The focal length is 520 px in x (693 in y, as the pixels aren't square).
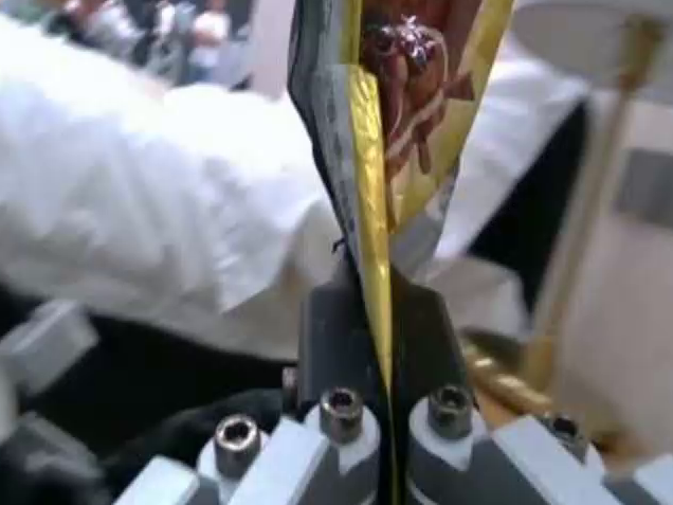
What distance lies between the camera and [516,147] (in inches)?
40.05

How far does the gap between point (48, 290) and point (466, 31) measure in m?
0.707

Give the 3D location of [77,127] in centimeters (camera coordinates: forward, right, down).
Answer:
(67.4, -34.5, -12.4)

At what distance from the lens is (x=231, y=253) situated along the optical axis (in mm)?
713

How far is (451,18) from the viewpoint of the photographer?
0.133 metres

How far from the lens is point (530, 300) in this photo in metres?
1.065

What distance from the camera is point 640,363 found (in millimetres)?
867

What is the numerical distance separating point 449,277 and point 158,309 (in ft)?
1.647

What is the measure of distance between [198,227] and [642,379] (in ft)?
2.407

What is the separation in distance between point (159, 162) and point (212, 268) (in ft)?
0.434

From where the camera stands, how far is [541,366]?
69.1 cm

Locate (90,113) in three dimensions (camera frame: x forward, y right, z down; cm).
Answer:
(68.5, -33.2, -14.0)

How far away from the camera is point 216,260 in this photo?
719 mm

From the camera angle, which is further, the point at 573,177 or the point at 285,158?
the point at 573,177

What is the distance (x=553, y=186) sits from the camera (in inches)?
41.25

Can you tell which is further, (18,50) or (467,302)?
(467,302)
